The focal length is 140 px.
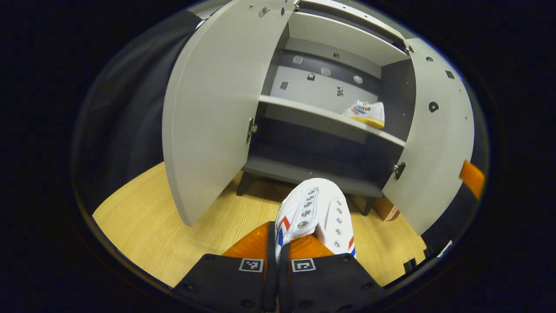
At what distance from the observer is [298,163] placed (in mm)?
462

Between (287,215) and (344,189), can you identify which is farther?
(344,189)

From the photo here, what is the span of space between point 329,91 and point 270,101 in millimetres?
348

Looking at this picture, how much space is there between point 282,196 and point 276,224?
0.341m

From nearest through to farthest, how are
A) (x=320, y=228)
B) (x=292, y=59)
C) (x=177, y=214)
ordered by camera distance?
(x=320, y=228) < (x=177, y=214) < (x=292, y=59)

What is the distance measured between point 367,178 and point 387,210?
0.179 m

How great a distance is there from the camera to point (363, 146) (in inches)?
21.86

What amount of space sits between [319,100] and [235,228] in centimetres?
57.9

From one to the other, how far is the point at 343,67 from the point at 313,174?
52.6cm

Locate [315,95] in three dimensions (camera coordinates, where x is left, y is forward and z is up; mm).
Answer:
(-157, 497, 286)

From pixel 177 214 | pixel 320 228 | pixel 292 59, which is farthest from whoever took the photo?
pixel 292 59

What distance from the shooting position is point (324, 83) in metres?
0.469

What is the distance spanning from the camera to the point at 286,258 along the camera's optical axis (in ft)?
0.223

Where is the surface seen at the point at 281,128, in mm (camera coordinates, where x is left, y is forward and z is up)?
(-20, 557, 136)

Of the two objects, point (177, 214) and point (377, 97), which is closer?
point (177, 214)

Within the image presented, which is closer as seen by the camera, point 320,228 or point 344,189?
point 320,228

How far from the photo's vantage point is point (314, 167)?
0.459 metres

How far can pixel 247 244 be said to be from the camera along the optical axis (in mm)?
87

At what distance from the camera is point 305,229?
0.096m

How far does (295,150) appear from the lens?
574 mm

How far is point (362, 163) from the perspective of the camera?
54.1 cm

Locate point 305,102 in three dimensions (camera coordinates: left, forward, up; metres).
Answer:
(-0.116, 0.513, 0.253)

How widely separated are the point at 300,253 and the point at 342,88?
0.622m
